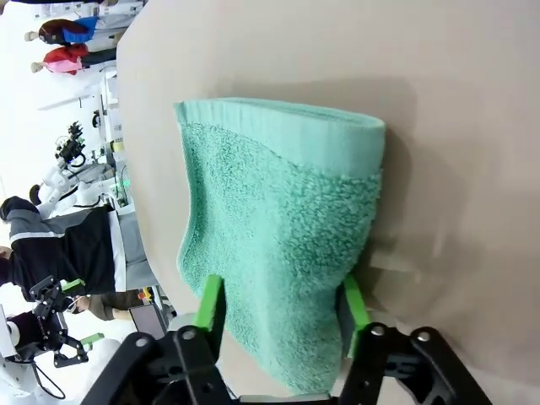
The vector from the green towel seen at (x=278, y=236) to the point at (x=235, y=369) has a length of 32.4 cm.
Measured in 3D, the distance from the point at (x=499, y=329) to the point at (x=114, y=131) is 178.5 cm.
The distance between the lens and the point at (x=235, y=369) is 37.7 cm.
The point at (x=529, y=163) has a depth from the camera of 7.0 cm.
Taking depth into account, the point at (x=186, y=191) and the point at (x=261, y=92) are 19.4 cm apart.
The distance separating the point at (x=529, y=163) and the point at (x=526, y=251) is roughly 3.0 cm.
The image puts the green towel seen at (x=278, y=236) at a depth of 13.6 cm.
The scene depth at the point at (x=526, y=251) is 7.6 cm.
